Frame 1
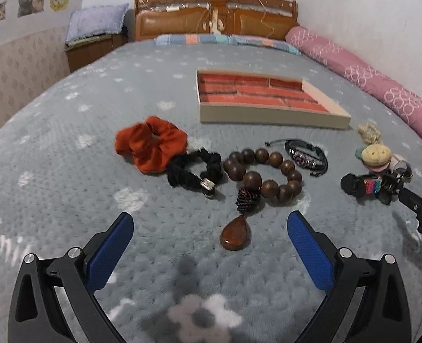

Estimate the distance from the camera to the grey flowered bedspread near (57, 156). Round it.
22 cm.
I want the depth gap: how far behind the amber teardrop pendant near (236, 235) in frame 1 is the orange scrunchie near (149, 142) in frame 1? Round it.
6 cm.
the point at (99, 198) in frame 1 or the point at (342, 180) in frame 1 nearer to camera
The point at (99, 198) in frame 1.
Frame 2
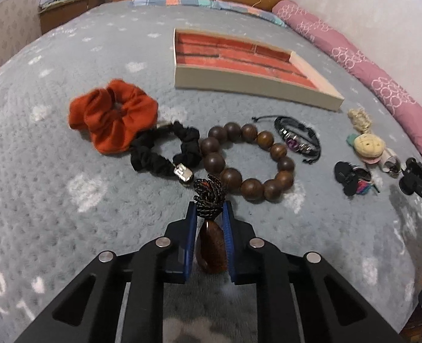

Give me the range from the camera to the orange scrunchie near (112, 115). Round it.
15 cm.
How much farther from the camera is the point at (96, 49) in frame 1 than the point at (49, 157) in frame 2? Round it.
113 cm.
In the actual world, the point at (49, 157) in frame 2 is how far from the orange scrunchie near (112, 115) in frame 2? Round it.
8 cm.
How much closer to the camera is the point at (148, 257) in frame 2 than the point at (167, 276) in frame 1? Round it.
6 cm.
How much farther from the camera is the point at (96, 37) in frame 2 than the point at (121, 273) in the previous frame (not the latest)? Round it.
22 cm.
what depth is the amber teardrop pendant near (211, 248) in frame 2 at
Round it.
11 cm.
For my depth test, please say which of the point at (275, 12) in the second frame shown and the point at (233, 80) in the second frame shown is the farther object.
The point at (275, 12) in the second frame shown.
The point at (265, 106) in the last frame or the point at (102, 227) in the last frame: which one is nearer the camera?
The point at (102, 227) in the last frame.
